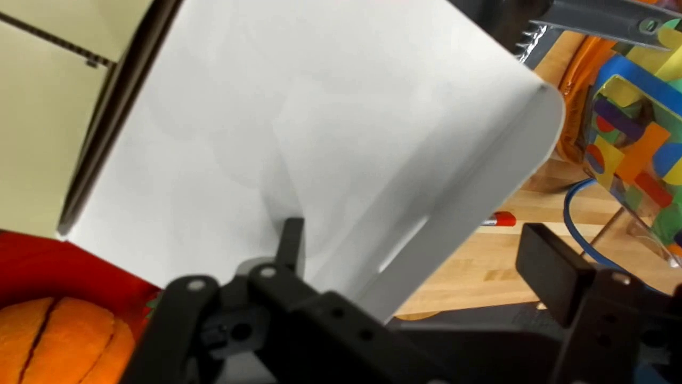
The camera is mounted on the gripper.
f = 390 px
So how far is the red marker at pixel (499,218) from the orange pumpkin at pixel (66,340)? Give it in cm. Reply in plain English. distance from the red marker at pixel (499,218) to the orange pumpkin at pixel (66,340) is roughly 49.6 cm
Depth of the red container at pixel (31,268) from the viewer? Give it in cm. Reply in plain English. From the viewpoint of this photo, the red container at pixel (31,268) is 32.5 cm away.
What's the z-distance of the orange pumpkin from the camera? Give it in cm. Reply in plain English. Seen from the camera, the orange pumpkin lies at a depth of 31.6 cm.
